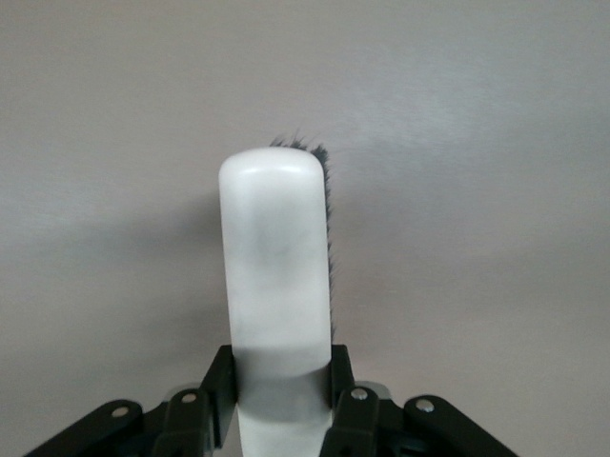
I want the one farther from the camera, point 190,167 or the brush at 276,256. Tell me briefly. Probably point 190,167.
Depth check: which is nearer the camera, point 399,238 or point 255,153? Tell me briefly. Going with point 255,153.
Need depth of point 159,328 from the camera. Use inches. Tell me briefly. Its depth is about 9.4 inches.
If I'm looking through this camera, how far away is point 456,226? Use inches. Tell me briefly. I'd estimate 8.8 inches.
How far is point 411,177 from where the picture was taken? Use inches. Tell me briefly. 8.7 inches or so.
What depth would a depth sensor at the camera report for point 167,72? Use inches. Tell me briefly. 8.5 inches, roughly.
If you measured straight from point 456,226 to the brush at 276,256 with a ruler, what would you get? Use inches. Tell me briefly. Somewhere around 5.2 inches.
